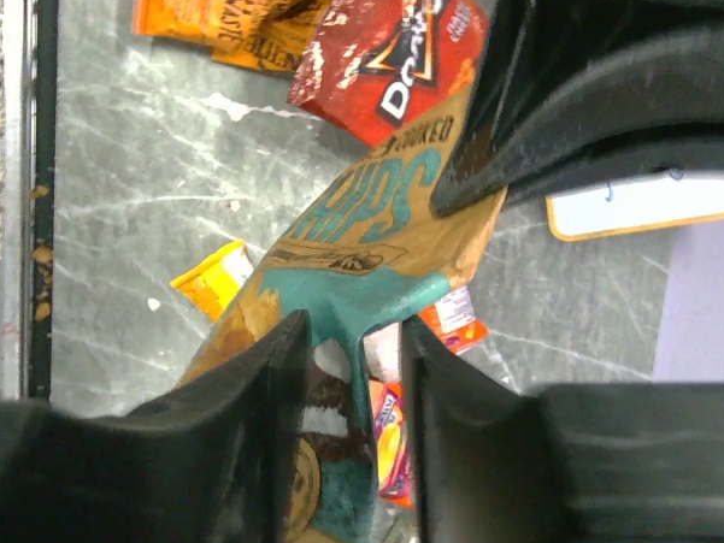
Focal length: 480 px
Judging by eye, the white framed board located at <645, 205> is 19.1in from the camera.
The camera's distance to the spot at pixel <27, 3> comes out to 13.4in.
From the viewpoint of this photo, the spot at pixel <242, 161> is 16.1in away.
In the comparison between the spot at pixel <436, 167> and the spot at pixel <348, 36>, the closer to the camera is the spot at pixel <436, 167>.
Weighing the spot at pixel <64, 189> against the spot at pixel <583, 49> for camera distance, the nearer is the spot at pixel <583, 49>.
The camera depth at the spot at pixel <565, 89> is 4.3in.
